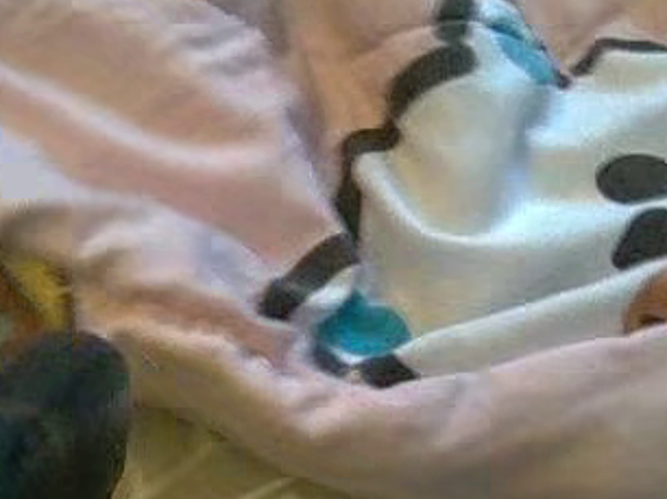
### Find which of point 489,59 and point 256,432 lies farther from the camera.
point 489,59

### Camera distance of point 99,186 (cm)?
approximately 23.4 centimeters

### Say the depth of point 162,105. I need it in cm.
approximately 25.3 centimeters

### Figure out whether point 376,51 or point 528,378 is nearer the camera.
point 528,378

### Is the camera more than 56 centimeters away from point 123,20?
no

